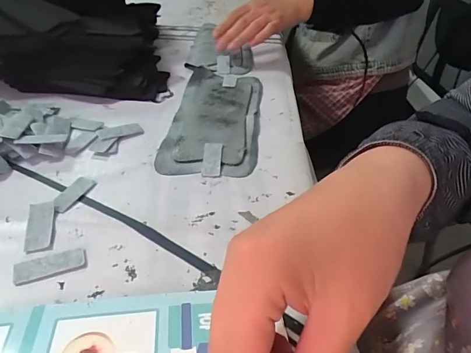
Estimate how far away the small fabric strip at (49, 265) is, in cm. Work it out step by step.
Endpoints: (13, 275), (85, 256)
Real size ≈ 5.4 cm
Apparent size = sqrt((85 - 13)^2 + (275 - 256)^2) = 74 px
Focal length ≈ 380 px
Distance = focal length * real size / apparent size = 380 * 5.4 / 74 = 27.7 cm
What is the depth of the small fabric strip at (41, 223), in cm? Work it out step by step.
Endpoints: (42, 202), (36, 251)
Real size ≈ 3.8 cm
Apparent size = sqrt((42 - 36)^2 + (251 - 202)^2) = 49 px
Distance = focal length * real size / apparent size = 380 * 3.8 / 49 = 29.5 cm
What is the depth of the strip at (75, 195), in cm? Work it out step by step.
Endpoints: (55, 211), (91, 179)
Real size ≈ 4.2 cm
Apparent size = sqrt((91 - 55)^2 + (211 - 179)^2) = 48 px
Distance = focal length * real size / apparent size = 380 * 4.2 / 48 = 33.2 cm
